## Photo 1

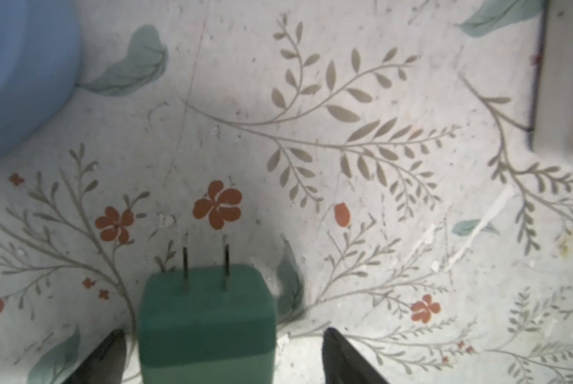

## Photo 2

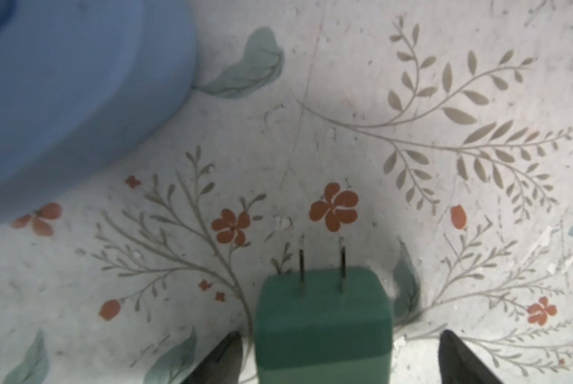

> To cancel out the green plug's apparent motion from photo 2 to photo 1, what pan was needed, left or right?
Left
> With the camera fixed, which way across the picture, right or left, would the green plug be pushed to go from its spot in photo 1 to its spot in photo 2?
Right
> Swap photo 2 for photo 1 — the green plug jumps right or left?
Left
